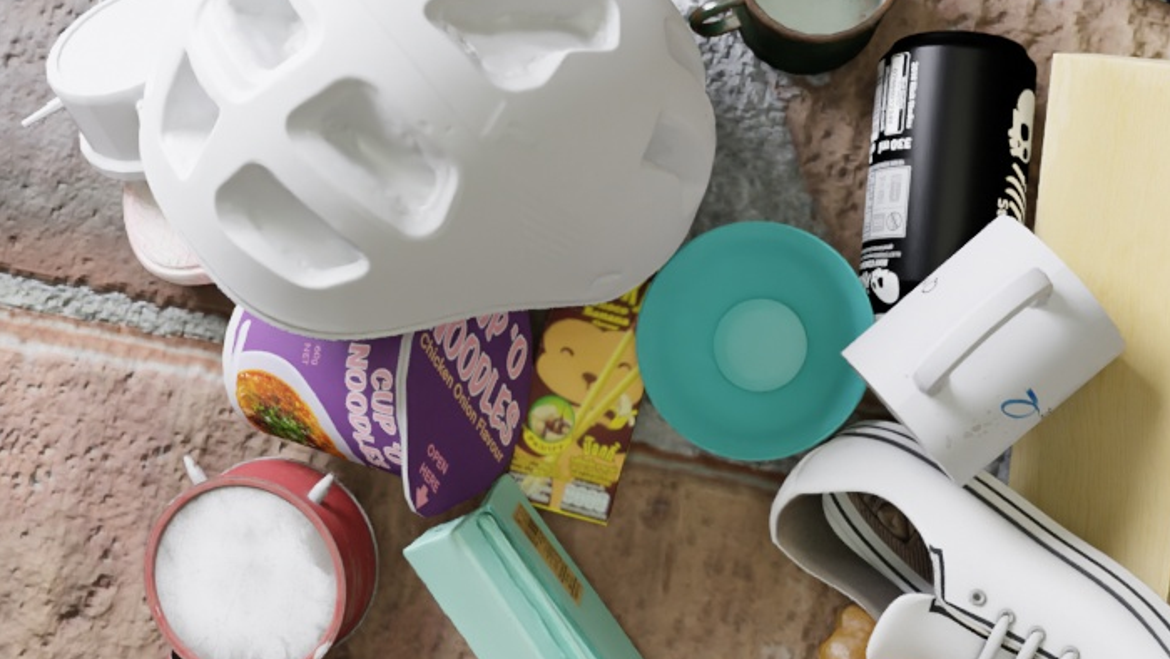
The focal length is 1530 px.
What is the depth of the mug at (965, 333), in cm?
69.0
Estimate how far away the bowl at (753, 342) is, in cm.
80.0
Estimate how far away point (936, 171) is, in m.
0.75
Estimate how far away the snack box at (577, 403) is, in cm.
81.7
